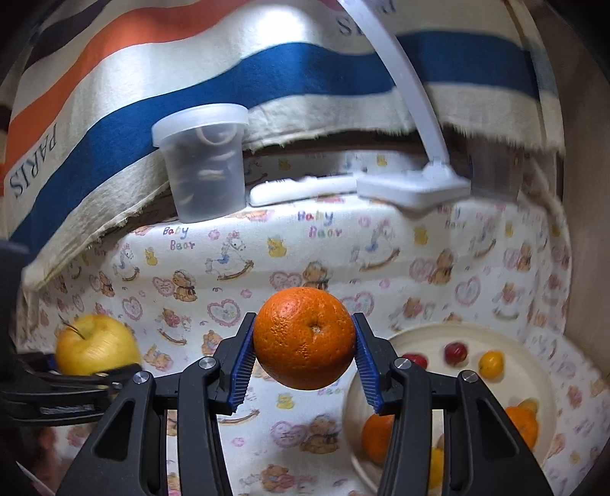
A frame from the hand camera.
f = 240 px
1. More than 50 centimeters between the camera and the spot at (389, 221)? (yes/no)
No.
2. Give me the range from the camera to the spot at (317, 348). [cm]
About 9.1 centimeters.
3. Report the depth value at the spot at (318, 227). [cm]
About 19.9 centimeters.
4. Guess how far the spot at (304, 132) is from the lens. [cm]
About 21.1 centimeters.
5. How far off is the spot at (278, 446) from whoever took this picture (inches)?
About 5.4 inches.
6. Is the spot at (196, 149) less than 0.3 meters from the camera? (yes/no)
Yes.
